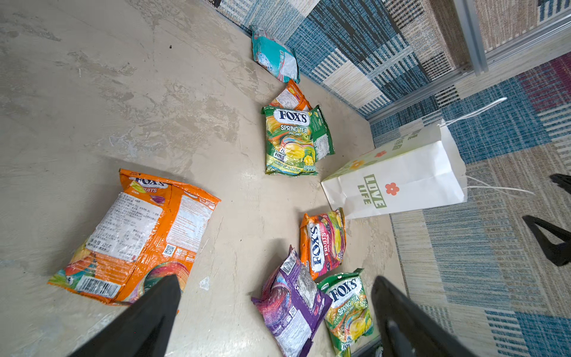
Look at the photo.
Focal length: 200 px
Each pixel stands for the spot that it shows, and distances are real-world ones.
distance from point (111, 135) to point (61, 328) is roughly 205 mm
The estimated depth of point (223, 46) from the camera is 444 mm.
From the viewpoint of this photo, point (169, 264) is 243 mm away.
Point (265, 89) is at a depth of 498 mm.
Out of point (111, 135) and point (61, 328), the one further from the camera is point (111, 135).
